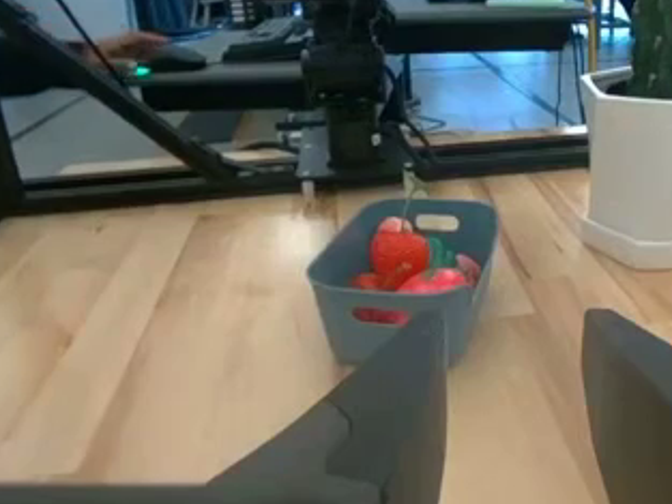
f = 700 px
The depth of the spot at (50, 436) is 0.422m.
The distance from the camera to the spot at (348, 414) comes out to 0.072m.
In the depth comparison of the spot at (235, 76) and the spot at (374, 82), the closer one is the spot at (374, 82).
